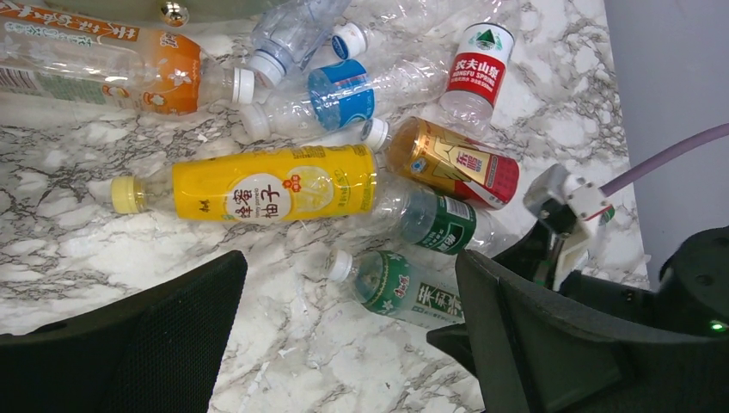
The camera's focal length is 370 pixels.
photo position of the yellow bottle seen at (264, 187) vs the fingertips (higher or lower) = higher
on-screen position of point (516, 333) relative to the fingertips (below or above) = below
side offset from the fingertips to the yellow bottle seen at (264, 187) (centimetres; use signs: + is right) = -7.7
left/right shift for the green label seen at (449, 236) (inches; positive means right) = 3.7
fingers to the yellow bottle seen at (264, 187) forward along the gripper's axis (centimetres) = 13.2
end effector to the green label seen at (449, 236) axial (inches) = 5.8
